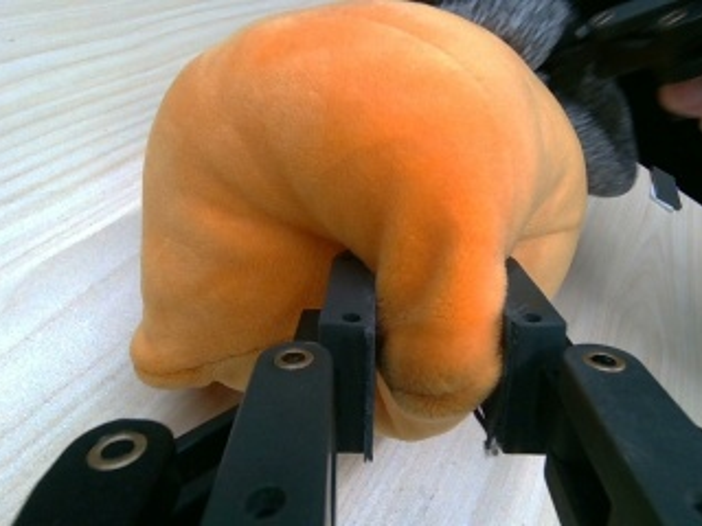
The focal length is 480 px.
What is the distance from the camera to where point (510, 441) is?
79 mm

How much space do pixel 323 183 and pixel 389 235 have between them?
0.01 metres

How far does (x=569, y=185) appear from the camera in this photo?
0.337ft

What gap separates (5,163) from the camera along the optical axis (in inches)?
7.21

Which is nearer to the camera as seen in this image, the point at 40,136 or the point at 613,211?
the point at 40,136

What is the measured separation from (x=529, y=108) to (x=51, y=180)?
0.578 feet

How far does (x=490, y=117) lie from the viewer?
0.249 ft

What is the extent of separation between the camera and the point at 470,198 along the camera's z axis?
0.07 meters

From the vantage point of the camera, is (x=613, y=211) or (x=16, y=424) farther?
(x=613, y=211)

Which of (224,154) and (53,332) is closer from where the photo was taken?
(224,154)

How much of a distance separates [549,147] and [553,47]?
9.1 centimetres

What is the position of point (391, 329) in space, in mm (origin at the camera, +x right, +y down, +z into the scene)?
(7, 12, 83)

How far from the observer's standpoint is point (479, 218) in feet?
0.25

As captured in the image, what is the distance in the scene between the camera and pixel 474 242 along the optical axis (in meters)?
0.08

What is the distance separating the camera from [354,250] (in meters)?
0.09

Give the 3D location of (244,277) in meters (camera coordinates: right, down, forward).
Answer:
(-0.021, 0.003, 0.098)

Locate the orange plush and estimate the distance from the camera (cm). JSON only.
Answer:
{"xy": [354, 198], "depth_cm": 8.1}
